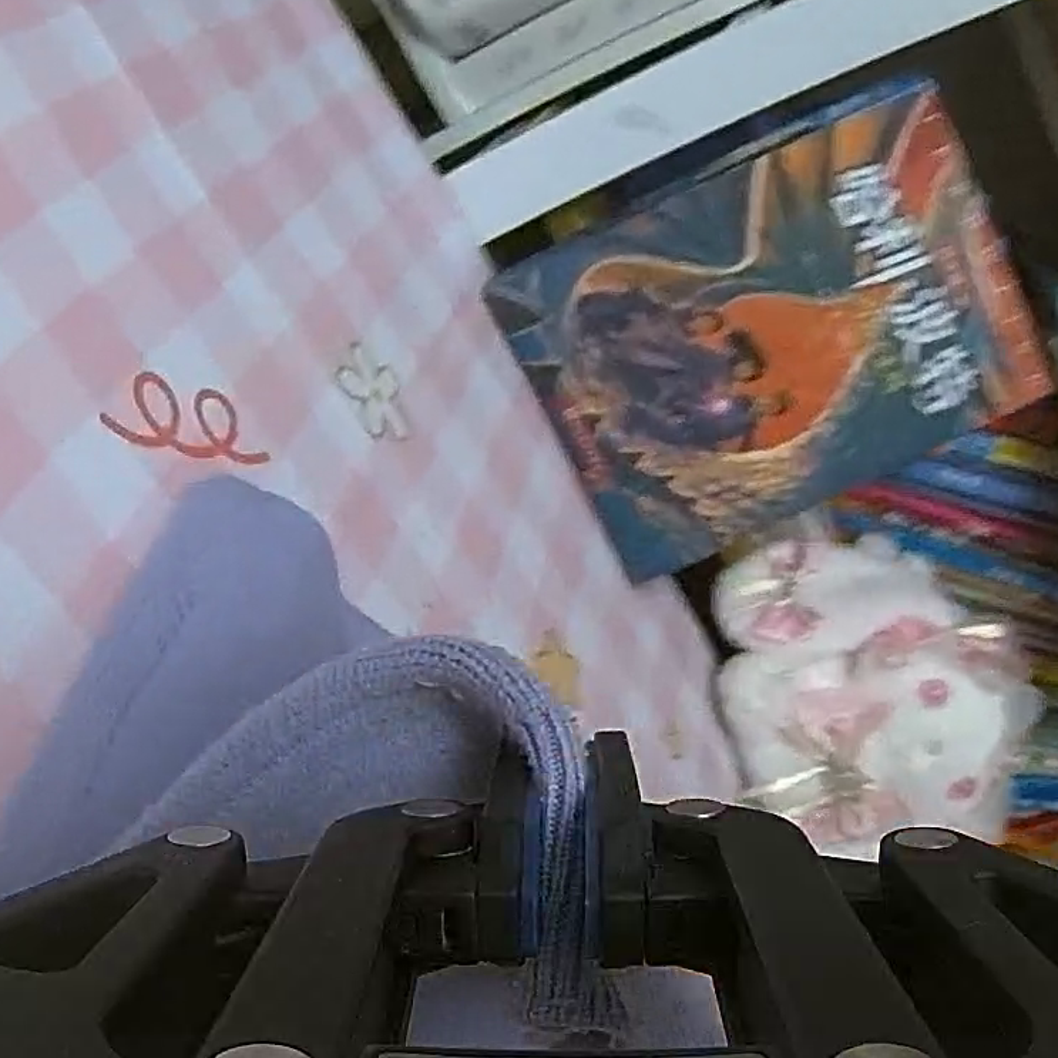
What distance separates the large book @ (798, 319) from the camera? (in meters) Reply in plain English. Measured from the camera, the large book @ (798, 319) is 0.480 m away.
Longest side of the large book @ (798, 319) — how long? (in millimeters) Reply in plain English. The true length of the large book @ (798, 319), not its pixel size, is 230 mm.
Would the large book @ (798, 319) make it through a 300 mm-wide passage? yep
